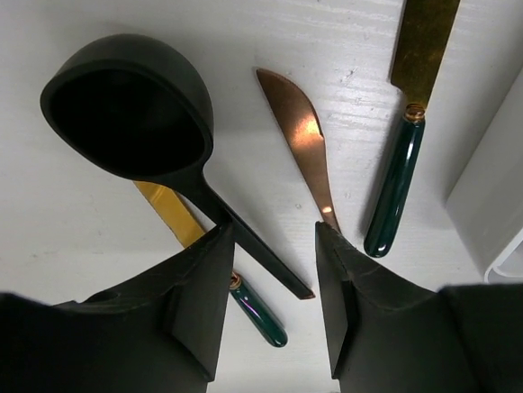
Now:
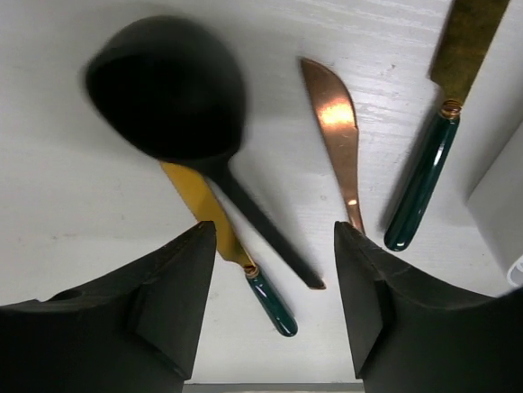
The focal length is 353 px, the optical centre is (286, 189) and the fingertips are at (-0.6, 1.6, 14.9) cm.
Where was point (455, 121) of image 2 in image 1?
[419, 124]
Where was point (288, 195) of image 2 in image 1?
[263, 205]
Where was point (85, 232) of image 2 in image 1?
[65, 249]
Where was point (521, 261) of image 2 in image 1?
[497, 264]
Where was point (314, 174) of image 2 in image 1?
[286, 183]
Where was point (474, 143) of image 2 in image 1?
[445, 145]
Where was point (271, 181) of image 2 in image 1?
[244, 192]
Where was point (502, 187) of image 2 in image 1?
[476, 188]
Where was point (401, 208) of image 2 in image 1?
[378, 213]
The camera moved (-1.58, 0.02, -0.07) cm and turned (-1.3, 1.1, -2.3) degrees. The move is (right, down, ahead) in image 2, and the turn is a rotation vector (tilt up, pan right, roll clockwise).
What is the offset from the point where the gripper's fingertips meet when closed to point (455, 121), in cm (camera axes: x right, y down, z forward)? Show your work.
In image 1: (419, 124)
Lens distortion: small
Corrected for the turn = (419, 124) rotated by (1.3, -1.1, 2.3) degrees = (415, 121)
Disparity in x = 415 - 455 = -40 px
Pixels from centre = 415 - 286 = 129 px
Depth = (focal length * move right - pixels from centre * move ahead) / disparity = (353 * (-1.58) - 129 * (-0.07)) / (-40) = (-557.74 - (-9.03)) / (-40) = -548.71 / (-40) = 13.7 cm
Right of the camera = (x - centre x) * depth / focal length = (455 - 286) * 13.7 / 353 = 6.6 cm
Down from the camera = (y - centre y) * depth / focal length = (121 - 189) * 13.7 / 353 = -2.6 cm
Offset = (right, down, depth) - fingertips = (6.6, -2.6, 13.7) - (-0.6, 1.6, 14.9) = (7.2, -4.2, -1.2) cm
Between the fingers? no
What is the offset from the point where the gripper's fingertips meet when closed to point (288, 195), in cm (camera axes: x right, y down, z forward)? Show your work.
In image 1: (263, 205)
Lens distortion: small
Corrected for the turn = (263, 205) rotated by (1.3, -1.1, 2.3) degrees = (256, 196)
Disparity in x = 256 - 288 = -32 px
Pixels from centre = 256 - 286 = -30 px
Depth = (focal length * move right - pixels from centre * move ahead) / disparity = (353 * (-1.58) - (-30) * (-0.07)) / (-32) = (-557.74 - 2.1) / (-32) = -559.84 / (-32) = 17.5 cm
Right of the camera = (x - centre x) * depth / focal length = (288 - 286) * 17.5 / 353 = 0.1 cm
Down from the camera = (y - centre y) * depth / focal length = (195 - 189) * 17.5 / 353 = 0.3 cm
Offset = (right, down, depth) - fingertips = (0.1, 0.3, 17.5) - (-0.6, 1.6, 14.9) = (0.7, -1.3, 2.6) cm
Between the fingers? no
